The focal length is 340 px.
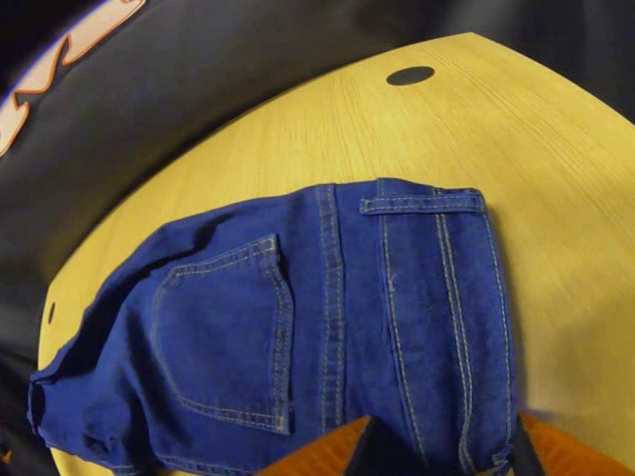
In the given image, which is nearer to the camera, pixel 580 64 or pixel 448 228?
pixel 448 228

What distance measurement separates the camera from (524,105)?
0.243 meters

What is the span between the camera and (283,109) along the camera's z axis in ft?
1.419

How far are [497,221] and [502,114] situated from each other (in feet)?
0.469

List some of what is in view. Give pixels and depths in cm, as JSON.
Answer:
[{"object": "back pocket", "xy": [220, 328], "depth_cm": 17.2}, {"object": "waist", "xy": [442, 468], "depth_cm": 9.9}, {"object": "jeans", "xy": [318, 323], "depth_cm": 15.3}]

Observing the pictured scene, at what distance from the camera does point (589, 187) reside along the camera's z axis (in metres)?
0.163

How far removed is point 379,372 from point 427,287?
0.156ft

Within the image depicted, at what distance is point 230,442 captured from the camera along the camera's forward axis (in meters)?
0.141

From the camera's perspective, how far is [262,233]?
0.606ft

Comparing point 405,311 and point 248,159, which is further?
point 248,159

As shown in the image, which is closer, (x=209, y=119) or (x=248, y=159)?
(x=248, y=159)

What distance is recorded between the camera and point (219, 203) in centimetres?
35.5

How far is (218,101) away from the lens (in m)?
0.467

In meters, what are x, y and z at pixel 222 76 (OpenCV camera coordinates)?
(-0.169, -0.271, 0.431)

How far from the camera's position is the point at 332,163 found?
296 millimetres

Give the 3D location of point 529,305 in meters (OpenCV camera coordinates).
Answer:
(0.105, 0.037, 0.139)

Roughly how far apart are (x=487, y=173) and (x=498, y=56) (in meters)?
0.269

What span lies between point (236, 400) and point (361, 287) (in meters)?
0.091
